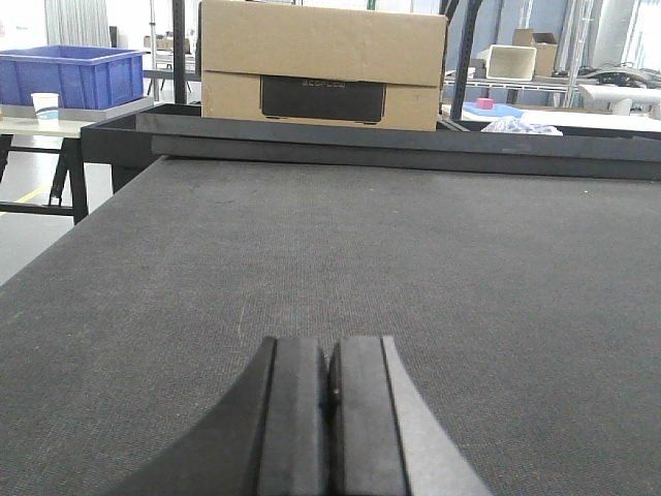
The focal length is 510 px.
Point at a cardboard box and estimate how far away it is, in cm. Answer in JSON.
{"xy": [321, 67], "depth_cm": 94.4}
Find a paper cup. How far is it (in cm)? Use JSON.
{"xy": [44, 104], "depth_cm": 136.4}
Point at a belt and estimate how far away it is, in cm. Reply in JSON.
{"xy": [413, 237], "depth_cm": 64.0}
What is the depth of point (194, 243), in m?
0.585
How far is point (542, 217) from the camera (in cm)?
75.0
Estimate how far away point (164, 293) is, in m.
0.468
